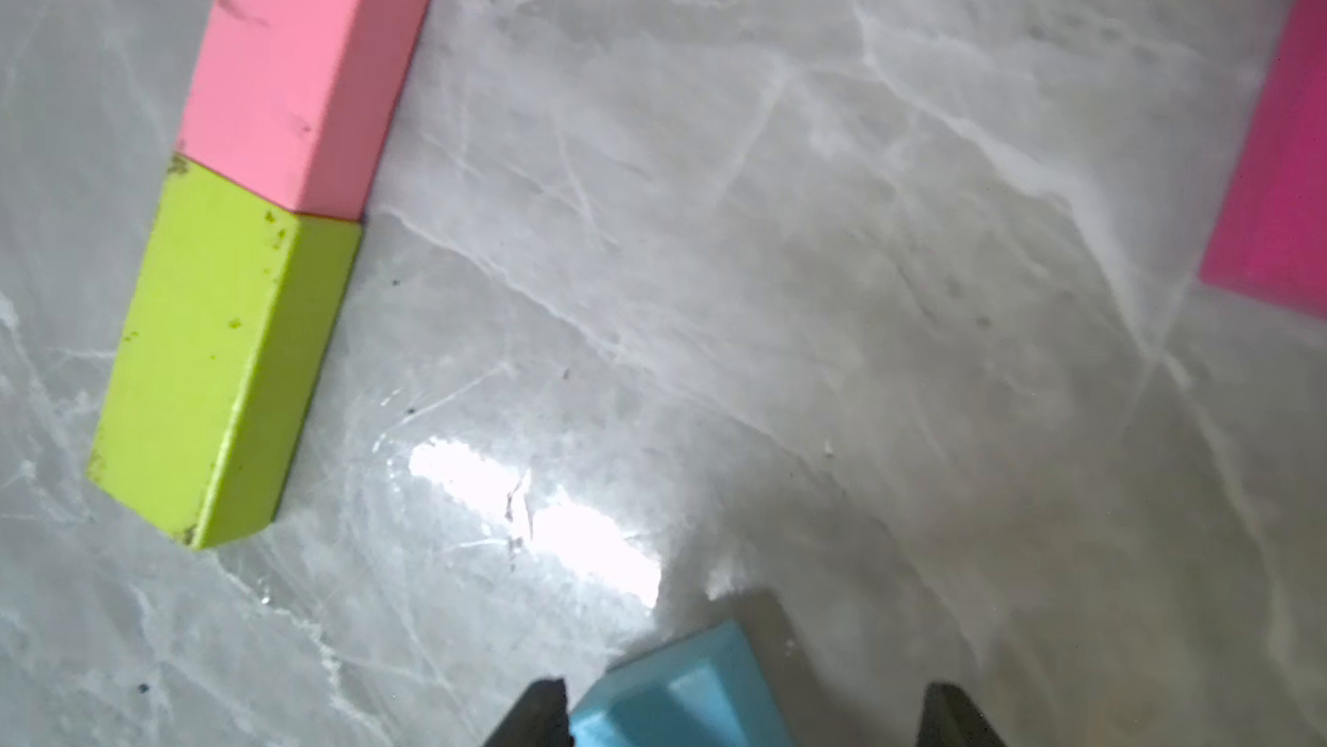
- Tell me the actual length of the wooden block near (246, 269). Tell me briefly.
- 0.060 meters or so.
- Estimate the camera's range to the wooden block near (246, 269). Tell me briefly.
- I'd say 0.116 meters.
